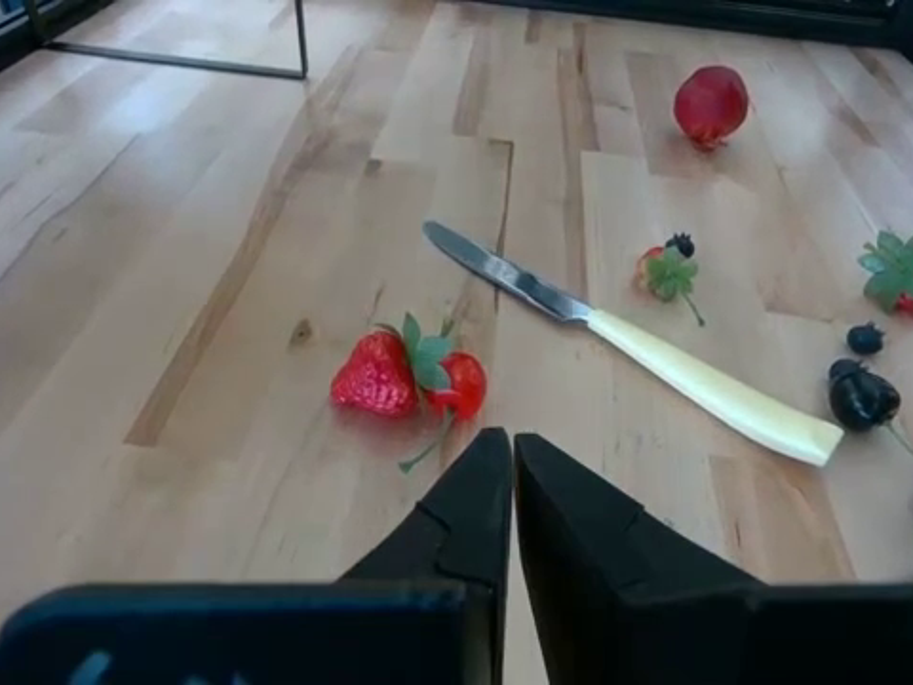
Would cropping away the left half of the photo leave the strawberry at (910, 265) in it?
yes

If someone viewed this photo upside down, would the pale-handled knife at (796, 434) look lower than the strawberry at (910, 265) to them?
no

